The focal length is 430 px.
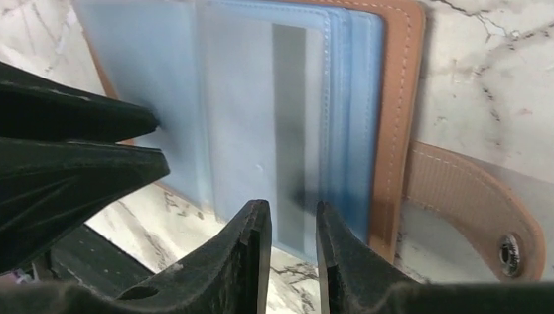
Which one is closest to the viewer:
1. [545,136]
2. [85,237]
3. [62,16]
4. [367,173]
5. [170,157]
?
[545,136]

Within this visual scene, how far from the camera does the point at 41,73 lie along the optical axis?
27.6cm

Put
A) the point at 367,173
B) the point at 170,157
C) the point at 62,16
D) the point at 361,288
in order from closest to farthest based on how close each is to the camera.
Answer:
the point at 361,288, the point at 367,173, the point at 170,157, the point at 62,16

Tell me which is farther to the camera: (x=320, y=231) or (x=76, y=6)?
(x=76, y=6)

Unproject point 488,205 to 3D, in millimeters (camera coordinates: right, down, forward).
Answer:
(60, 14, 118)

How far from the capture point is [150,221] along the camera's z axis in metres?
0.258

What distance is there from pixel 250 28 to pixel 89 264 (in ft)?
0.911

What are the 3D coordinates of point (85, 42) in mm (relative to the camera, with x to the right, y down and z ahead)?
(-99, -59, 229)

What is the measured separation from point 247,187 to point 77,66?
133 millimetres

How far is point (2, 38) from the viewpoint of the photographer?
293 millimetres

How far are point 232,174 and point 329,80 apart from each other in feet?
0.221

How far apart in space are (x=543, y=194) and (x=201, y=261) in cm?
9.1

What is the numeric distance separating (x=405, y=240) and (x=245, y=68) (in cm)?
8.3

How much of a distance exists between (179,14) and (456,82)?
108 mm

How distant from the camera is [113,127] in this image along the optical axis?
7.80 inches

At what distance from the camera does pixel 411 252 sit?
0.478ft

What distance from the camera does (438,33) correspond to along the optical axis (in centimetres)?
11.4

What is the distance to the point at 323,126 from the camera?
0.143 m

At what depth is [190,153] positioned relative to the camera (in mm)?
199

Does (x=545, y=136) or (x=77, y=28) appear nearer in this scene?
(x=545, y=136)

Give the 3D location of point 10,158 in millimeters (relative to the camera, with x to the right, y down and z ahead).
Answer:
(-87, 0, 147)

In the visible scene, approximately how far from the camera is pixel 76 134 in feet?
0.637

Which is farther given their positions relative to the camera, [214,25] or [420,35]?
[214,25]
